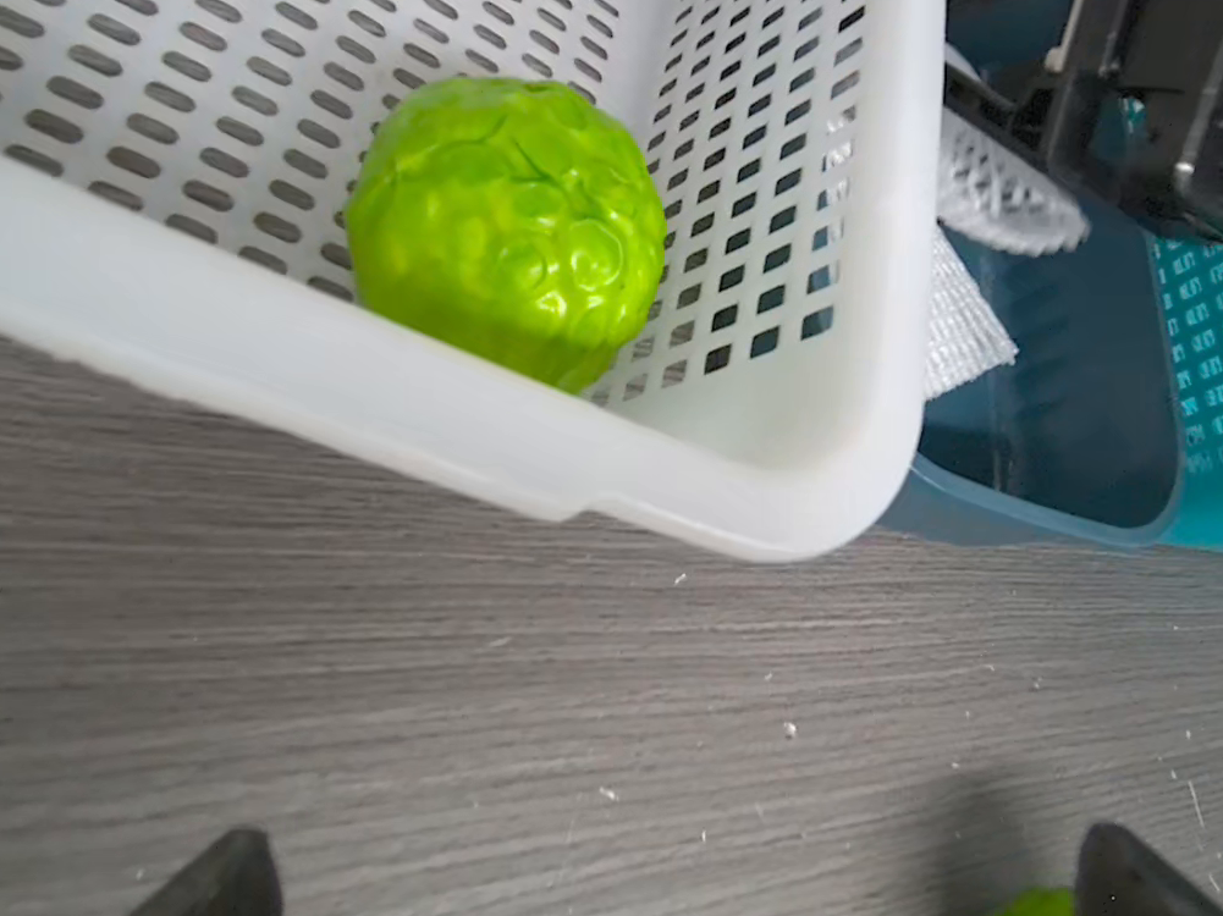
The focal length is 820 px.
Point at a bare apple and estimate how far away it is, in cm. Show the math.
Pixel: (505, 230)
Edge pixels: (364, 155), (662, 279)
Apparent span = √((662 - 364)² + (279 - 155)²) = 323 px
Actual span ≈ 6.6 cm
Distance from the camera = focal length · actual span / apparent span = 820 · 6.6 / 323 = 16.8 cm
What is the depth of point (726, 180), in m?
0.21
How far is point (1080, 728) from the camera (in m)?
0.31
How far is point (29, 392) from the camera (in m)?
0.17
